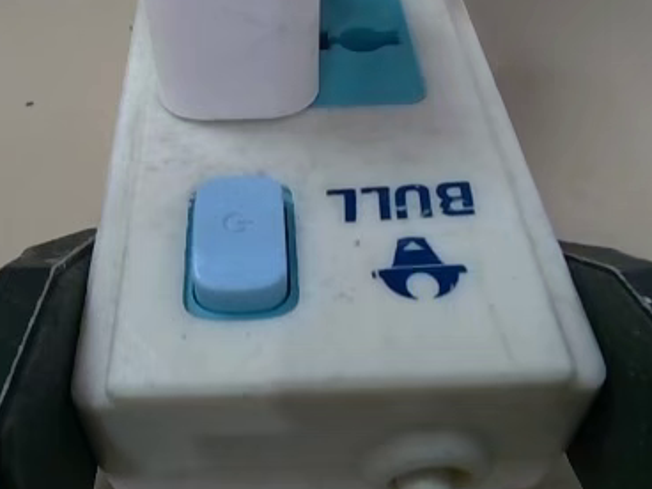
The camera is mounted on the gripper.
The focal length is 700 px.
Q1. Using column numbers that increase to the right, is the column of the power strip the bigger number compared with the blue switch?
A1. Yes.

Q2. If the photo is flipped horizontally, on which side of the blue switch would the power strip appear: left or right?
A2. Left.

